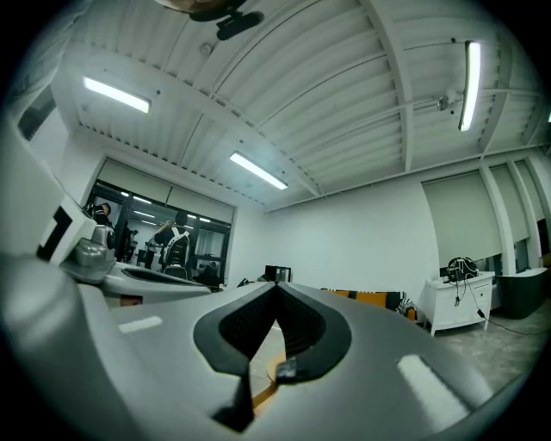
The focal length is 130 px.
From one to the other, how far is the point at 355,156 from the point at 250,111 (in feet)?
5.951

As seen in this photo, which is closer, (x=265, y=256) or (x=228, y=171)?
(x=228, y=171)

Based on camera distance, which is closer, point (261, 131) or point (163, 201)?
point (261, 131)

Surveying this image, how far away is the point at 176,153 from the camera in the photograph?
206.4 cm

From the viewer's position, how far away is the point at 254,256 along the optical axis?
351.1 cm

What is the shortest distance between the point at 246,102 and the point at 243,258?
3.260 m

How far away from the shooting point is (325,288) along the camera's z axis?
7.635ft

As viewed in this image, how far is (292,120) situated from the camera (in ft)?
4.833

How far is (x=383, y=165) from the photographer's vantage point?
1959mm

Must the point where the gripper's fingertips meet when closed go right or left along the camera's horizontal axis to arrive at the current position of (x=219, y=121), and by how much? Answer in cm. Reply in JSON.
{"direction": "left", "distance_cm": 72.8}

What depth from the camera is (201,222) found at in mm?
2999

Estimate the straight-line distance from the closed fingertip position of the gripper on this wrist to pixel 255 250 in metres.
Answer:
3.618

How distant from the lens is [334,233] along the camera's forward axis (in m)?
2.543

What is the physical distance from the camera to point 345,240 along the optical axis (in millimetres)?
2353

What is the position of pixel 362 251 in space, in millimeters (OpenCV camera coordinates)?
(1549, 598, 2081)

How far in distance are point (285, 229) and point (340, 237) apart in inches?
58.02

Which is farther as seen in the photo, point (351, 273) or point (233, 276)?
point (233, 276)

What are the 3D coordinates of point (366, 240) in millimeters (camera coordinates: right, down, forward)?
(1621, 396, 2093)

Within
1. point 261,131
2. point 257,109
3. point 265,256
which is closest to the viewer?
point 257,109

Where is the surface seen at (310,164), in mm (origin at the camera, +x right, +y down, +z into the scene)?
(607, -1017, 2283)

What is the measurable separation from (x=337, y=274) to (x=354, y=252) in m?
0.519

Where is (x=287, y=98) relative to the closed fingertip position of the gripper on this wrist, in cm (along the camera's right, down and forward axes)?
(12.5, -147.2, 108.9)

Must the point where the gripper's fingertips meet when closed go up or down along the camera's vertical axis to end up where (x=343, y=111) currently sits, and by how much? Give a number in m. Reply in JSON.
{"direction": "up", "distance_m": 1.399}

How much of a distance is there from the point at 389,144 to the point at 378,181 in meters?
0.840

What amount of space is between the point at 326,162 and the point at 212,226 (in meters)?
3.051

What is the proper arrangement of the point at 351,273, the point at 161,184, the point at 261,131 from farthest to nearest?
1. the point at 161,184
2. the point at 351,273
3. the point at 261,131

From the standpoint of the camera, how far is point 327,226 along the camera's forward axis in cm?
269.6
